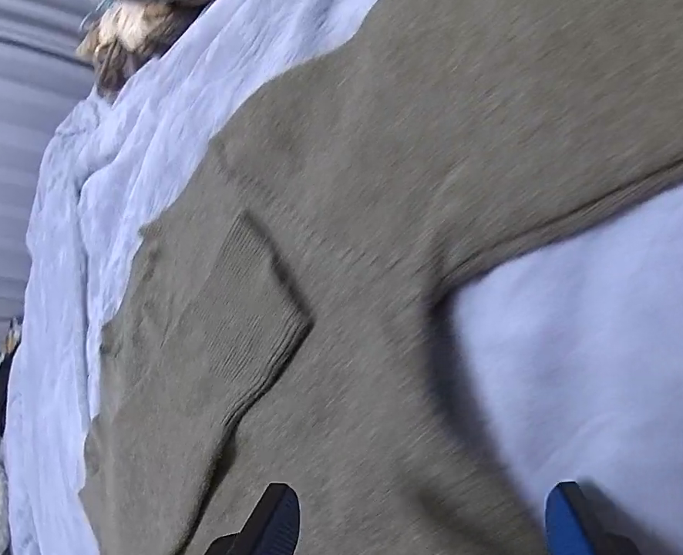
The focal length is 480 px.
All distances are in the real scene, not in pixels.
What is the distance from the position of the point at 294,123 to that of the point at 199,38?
226mm

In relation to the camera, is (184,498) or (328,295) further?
(184,498)

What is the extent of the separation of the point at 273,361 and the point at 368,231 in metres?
0.071

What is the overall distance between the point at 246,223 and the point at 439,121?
0.387 ft

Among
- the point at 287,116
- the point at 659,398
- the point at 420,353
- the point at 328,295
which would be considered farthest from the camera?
the point at 287,116

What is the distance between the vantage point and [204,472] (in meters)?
0.231

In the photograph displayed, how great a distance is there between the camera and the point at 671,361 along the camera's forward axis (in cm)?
8.9

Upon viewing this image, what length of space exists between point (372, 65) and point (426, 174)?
0.066 meters

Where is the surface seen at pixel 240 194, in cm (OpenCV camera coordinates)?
(-5.4, -4.5, 24.5)

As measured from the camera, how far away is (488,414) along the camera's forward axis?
0.127 metres

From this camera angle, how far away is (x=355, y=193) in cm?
18.1

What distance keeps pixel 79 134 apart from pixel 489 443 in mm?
1232

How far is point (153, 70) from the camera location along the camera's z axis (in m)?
0.509

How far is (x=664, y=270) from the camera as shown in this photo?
0.095 meters

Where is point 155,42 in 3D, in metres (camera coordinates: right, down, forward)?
(-0.236, -0.296, 0.500)

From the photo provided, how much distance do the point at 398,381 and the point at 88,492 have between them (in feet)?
1.445

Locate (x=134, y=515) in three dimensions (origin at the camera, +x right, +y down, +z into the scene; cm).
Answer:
(-16.5, 16.8, 30.1)

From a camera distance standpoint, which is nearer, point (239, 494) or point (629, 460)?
point (629, 460)

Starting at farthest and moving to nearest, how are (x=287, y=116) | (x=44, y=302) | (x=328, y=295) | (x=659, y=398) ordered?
(x=44, y=302), (x=287, y=116), (x=328, y=295), (x=659, y=398)

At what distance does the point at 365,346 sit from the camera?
0.543 ft

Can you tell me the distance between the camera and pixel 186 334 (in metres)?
0.267

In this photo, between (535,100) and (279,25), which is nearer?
(535,100)

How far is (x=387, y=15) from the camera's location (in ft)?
0.606
